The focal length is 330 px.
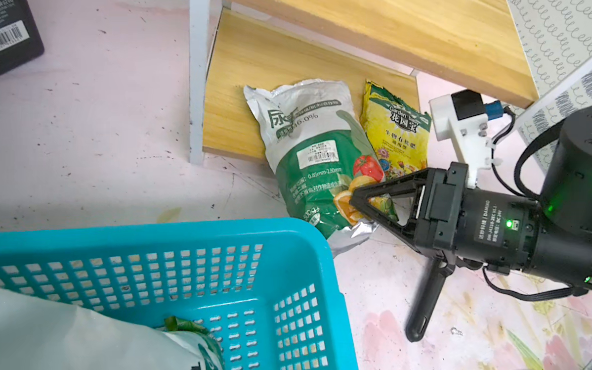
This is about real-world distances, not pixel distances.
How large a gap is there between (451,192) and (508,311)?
28.4cm

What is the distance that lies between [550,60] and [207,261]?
2.311 feet

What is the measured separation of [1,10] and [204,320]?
0.303 metres

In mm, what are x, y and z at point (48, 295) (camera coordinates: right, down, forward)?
(-170, 74, 269)

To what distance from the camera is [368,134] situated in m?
0.404

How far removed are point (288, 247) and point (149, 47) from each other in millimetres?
311

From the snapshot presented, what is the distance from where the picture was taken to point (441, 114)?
292 millimetres

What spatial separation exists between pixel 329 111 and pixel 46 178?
269 mm

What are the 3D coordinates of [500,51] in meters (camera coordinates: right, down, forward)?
(0.192, -0.118, 0.287)

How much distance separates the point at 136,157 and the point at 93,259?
0.519ft

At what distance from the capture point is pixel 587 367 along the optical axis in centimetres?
39.3

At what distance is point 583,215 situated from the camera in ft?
0.604

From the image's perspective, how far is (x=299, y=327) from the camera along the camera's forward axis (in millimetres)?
286

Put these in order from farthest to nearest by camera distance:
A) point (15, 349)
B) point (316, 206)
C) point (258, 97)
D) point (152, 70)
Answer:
point (152, 70), point (258, 97), point (316, 206), point (15, 349)

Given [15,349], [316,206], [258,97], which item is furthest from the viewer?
[258,97]

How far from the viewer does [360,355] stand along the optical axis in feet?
1.119

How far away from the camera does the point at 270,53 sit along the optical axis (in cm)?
45.0

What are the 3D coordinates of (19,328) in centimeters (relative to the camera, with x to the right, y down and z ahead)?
(-10.7, 5.4, 15.3)

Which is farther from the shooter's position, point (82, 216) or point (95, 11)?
point (95, 11)

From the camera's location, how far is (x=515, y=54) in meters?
0.292

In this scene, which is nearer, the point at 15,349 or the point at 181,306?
the point at 15,349

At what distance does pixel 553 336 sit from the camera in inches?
15.92
